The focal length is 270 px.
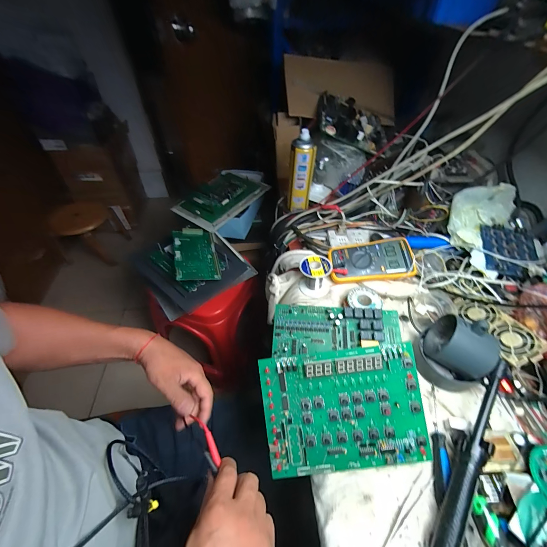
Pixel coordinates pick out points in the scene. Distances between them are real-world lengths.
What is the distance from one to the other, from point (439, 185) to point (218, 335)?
28.79 inches

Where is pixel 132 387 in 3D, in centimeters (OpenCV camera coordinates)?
(-60.0, 48.4, 113.2)

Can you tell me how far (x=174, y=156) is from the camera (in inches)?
67.80

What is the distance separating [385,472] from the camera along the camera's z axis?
366 millimetres

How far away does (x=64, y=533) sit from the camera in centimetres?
25.1

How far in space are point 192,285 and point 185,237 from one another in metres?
0.16

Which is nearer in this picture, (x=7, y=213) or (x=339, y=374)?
(x=339, y=374)

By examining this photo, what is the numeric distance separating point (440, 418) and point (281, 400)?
0.845ft

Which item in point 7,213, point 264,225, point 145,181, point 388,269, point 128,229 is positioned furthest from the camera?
point 145,181

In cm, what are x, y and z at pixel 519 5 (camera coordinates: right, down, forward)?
(41.5, -45.3, 45.0)

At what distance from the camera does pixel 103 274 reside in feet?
4.72

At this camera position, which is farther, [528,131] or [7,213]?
[7,213]

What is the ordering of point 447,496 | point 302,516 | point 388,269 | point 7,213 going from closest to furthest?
point 447,496
point 388,269
point 302,516
point 7,213

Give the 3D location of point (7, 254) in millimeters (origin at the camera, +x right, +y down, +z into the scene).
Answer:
(-1142, -81, 1147)

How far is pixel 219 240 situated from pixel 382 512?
75.6cm

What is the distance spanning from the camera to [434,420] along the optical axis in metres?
0.42

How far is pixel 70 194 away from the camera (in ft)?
4.48

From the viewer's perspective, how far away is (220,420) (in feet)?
1.88

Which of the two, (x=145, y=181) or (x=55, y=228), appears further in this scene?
(x=145, y=181)

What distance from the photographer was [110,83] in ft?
4.41

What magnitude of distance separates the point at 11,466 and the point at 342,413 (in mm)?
347

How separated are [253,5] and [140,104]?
0.95m

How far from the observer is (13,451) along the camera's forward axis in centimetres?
22.2
